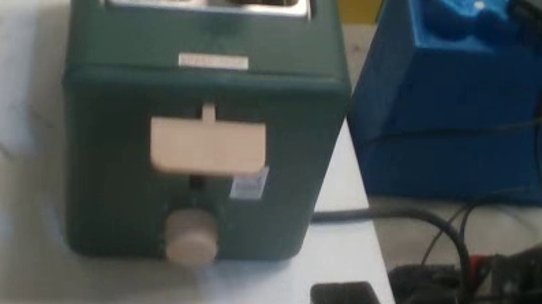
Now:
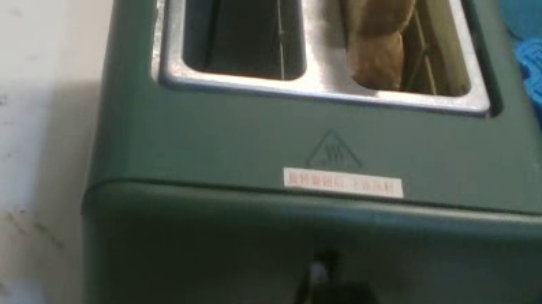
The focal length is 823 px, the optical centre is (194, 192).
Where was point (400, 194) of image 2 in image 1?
[246, 67]
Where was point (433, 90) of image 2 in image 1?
[283, 3]
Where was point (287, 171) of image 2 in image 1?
[180, 55]
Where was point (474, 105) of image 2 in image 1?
[300, 11]
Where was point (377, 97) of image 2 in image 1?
[239, 8]
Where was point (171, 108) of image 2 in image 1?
[112, 20]
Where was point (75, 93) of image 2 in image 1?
[52, 12]
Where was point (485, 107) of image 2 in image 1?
[307, 11]
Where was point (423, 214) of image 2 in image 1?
[260, 78]
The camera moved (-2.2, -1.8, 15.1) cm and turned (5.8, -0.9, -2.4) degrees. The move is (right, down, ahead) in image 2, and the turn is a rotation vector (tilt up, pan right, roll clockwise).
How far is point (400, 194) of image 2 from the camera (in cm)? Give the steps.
Match in image 1: (246, 67)
Lens distortion: small
Corrected for the turn = (246, 67) rotated by (-5.8, 0.9, 2.4) degrees = (262, 154)
Shift in x = 262 - 400 = -138 px
Pixels from centre = 262 - 194 = 68 px
Depth = (focal length × move right - pixels from centre × move ahead) / shift = (823 × (-2.2) - 68 × 15.1) / (-138) = (-1810.6 - 1026.8) / (-138) = -2837.4 / (-138) = 20.6 cm
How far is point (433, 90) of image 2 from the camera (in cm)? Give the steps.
Match in image 1: (283, 3)
Lens distortion: small
Corrected for the turn = (283, 3) rotated by (-5.8, 0.9, 2.4) degrees = (300, 93)
Shift in x = 300 - 433 = -133 px
Pixels from centre = 300 - 194 = 106 px
Depth = (focal length × move right - pixels from centre × move ahead) / shift = (823 × (-2.2) - 106 × 15.1) / (-133) = (-1810.6 - 1600.6) / (-133) = -3411.2 / (-133) = 25.6 cm
